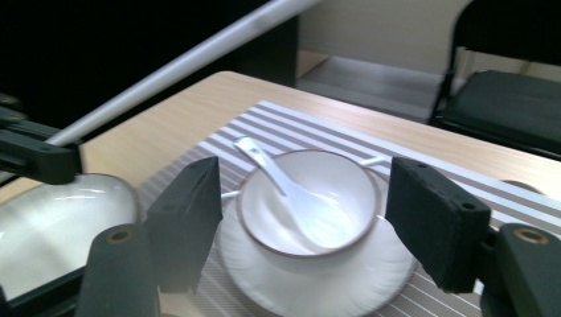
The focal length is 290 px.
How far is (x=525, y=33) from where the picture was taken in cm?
61.5

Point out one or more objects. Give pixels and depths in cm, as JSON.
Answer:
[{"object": "white spoon", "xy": [278, 178], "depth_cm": 26.3}, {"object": "bowl", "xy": [271, 226], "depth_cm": 27.4}, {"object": "white plate", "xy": [369, 283], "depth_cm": 24.0}]

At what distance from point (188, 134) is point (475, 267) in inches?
17.16

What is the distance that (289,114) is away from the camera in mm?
471

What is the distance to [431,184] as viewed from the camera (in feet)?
0.25

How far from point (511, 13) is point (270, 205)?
69.0 centimetres

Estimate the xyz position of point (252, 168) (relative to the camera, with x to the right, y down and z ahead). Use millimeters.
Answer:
(-36, 14, 379)

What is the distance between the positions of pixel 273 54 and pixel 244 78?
3.196 feet

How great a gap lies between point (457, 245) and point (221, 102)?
0.49 metres

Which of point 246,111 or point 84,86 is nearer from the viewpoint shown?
point 246,111

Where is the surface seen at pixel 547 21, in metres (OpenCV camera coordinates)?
(0.537, -0.274, 0.576)

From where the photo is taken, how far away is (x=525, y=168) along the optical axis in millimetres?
336

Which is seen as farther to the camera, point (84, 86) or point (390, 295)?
point (84, 86)

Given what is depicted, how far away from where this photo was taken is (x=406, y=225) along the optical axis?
8.6 cm

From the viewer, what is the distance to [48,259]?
287 mm

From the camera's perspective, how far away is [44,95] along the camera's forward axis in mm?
1075

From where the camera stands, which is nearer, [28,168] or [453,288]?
[453,288]

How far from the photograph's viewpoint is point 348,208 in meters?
0.26
